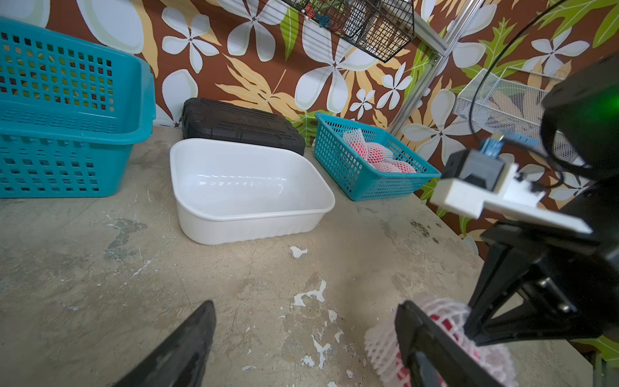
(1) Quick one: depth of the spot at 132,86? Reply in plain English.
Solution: Roughly 37.1 cm from the viewpoint.
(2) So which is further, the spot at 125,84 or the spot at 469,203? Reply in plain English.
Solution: The spot at 125,84 sits farther back.
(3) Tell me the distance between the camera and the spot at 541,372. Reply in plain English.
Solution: Its depth is about 37.0 cm.
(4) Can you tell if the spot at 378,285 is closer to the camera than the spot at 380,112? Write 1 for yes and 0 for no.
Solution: 1
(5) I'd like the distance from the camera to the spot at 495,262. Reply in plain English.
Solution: It's 18.4 cm away.
